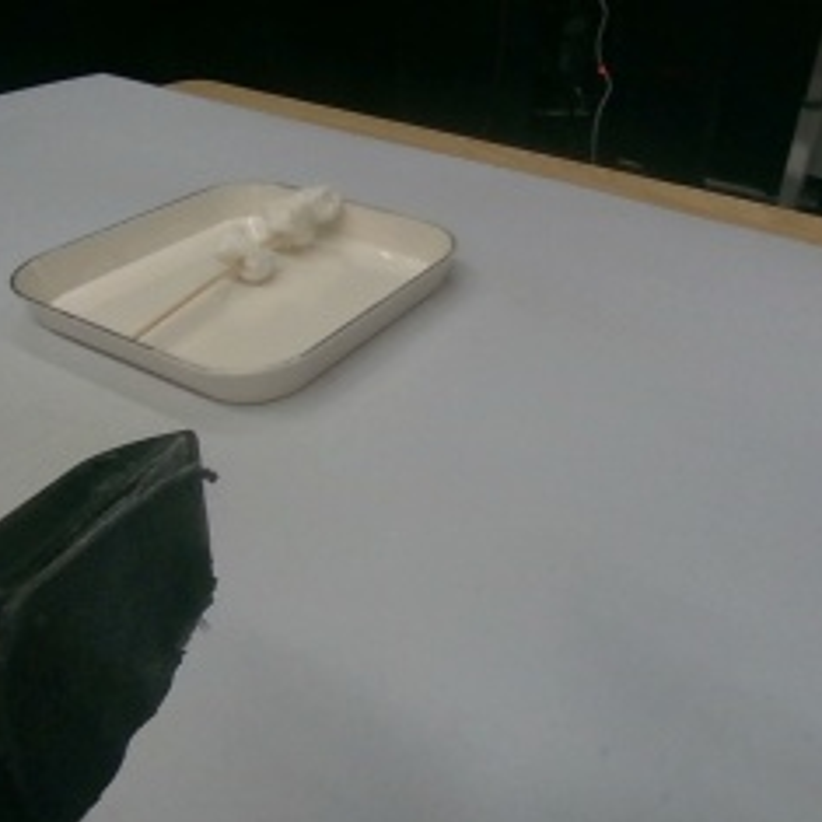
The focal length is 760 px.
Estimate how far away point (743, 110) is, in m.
1.667
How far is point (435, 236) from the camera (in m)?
0.361
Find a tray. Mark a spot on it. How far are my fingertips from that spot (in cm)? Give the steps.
Where the fingertips would meet: at (559, 463), depth ≈ 11.2 cm
Tray: at (250, 341), depth ≈ 31.0 cm
Forward = object depth − fingertip depth = 31.0 − 11.2 = 19.8 cm
Right of the fingertips ≈ -11.0 cm
Down from the fingertips ≈ -3.8 cm
Total distance = √(forward² + right² + down²) = √(19.8² + (-11.0)² + (-3.8)²) = 23.0 cm
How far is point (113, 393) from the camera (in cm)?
28.0
